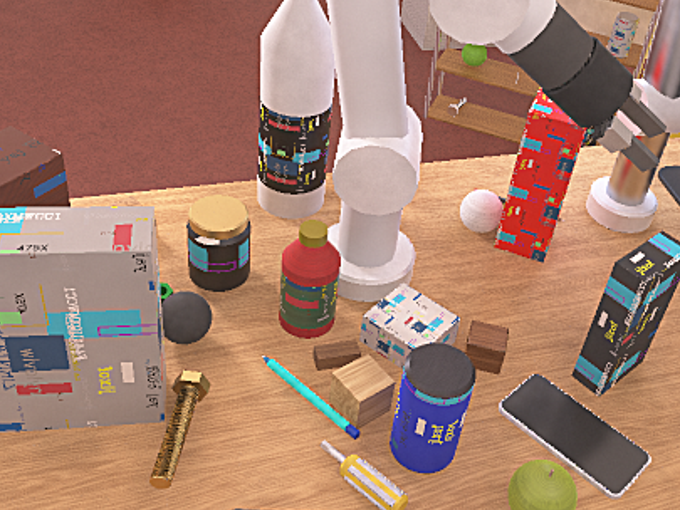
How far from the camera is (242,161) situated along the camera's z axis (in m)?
2.52

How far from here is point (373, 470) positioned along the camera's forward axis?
2.610 feet

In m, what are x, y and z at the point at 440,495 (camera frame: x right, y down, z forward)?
(0.097, 0.229, 0.809)

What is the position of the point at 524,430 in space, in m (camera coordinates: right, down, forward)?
(0.191, 0.181, 0.868)

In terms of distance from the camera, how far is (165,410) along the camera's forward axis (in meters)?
0.86

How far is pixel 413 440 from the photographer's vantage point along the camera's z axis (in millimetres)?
794

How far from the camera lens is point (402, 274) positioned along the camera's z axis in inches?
38.97

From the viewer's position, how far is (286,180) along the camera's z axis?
41.80 inches

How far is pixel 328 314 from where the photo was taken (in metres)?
0.94

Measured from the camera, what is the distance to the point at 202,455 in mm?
825

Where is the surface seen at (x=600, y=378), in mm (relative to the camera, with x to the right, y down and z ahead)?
(281, 133, 900)

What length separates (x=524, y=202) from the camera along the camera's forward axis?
1.03 metres
